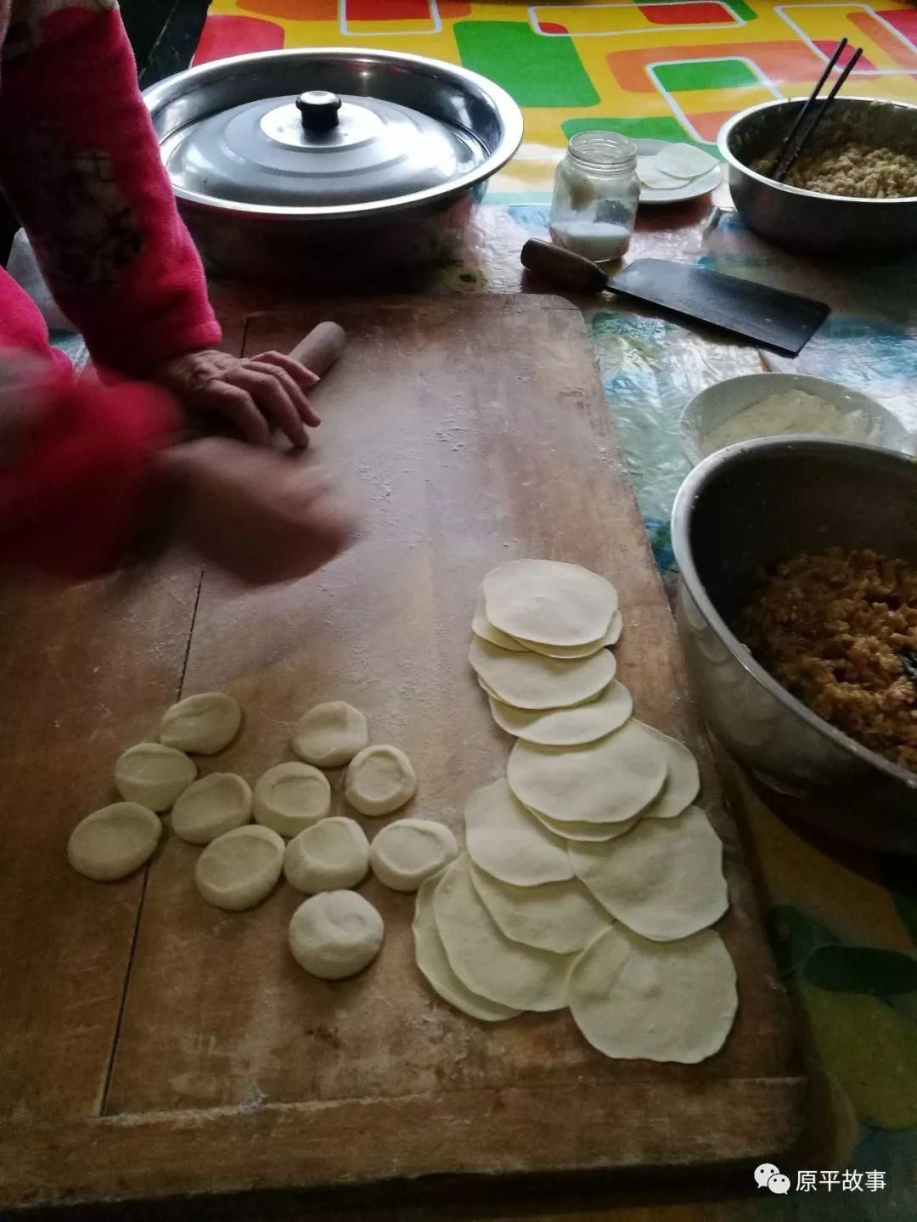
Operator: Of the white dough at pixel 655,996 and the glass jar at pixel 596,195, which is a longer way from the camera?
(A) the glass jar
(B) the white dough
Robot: A
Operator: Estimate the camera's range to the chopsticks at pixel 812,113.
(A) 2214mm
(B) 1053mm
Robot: B
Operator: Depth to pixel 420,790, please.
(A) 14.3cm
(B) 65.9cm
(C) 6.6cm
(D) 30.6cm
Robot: B
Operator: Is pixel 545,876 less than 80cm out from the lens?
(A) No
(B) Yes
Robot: B
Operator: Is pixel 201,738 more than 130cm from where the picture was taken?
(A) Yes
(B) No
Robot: B
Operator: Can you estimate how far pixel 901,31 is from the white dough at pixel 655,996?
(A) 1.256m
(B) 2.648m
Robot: A
